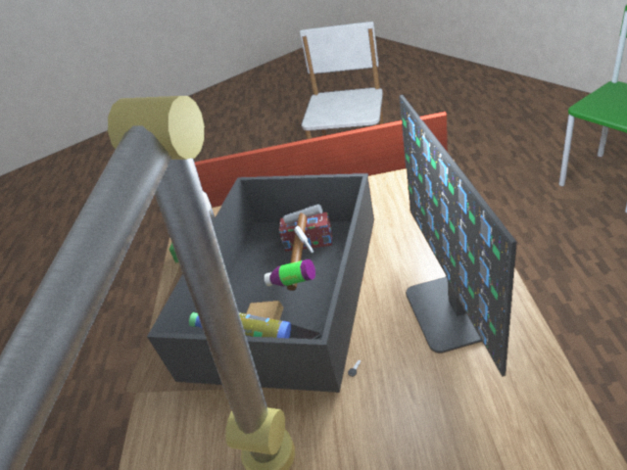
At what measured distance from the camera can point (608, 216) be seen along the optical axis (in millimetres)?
2493

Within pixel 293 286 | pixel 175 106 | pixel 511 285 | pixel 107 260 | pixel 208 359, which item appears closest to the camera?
pixel 107 260

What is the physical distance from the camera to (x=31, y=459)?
2108mm

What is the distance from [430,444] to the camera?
0.986 meters

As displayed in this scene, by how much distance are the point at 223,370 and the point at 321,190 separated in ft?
2.512

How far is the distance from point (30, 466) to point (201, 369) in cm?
138.9

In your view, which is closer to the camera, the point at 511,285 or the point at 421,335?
the point at 511,285

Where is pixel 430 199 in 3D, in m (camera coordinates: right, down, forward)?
(0.260, -0.079, 1.115)

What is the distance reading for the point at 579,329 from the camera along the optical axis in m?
2.033

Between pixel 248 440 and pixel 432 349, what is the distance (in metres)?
0.454

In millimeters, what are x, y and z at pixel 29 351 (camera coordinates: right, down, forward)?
(-257, 105, 483)

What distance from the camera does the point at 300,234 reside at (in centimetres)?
135.0

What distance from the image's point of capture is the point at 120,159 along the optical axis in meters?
0.599

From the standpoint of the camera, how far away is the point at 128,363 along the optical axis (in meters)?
2.391

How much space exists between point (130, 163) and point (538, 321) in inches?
37.69

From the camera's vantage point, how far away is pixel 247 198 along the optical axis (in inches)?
62.61

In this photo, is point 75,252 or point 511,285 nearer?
point 75,252

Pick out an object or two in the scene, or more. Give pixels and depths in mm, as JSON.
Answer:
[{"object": "bottle", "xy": [291, 273], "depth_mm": 1204}, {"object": "monitor", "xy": [458, 250], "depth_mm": 1007}, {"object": "hammer", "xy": [302, 225], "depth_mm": 1405}]
